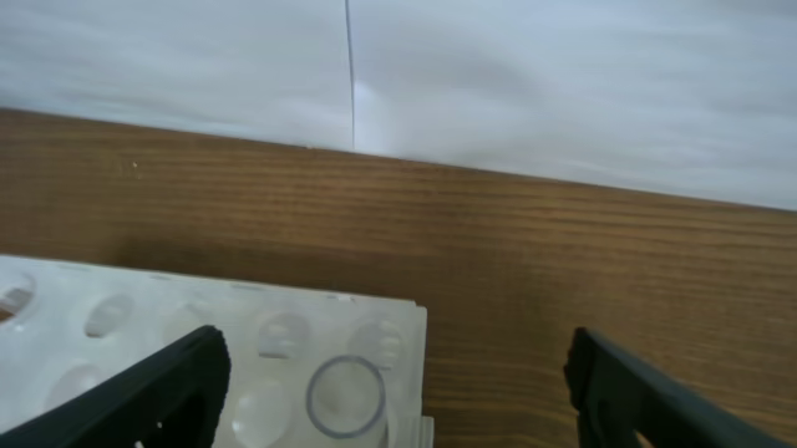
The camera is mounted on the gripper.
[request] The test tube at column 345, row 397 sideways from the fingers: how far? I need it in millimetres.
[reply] left: 17 mm
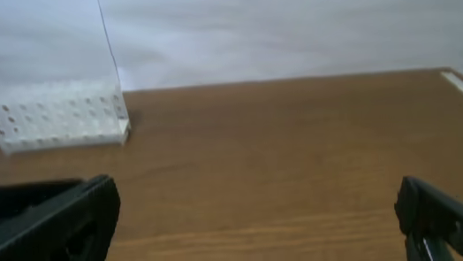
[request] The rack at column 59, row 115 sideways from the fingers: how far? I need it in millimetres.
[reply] left: 316 mm
